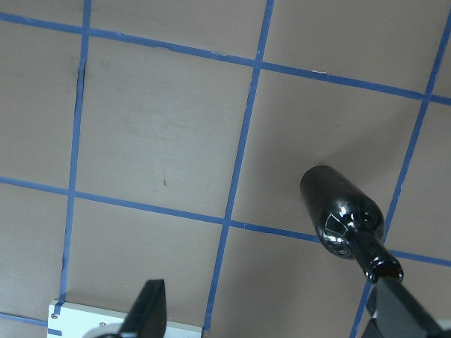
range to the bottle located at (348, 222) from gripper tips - 20.8 centimeters
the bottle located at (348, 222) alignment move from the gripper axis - right by 9.4 centimeters / down by 2.3 centimeters
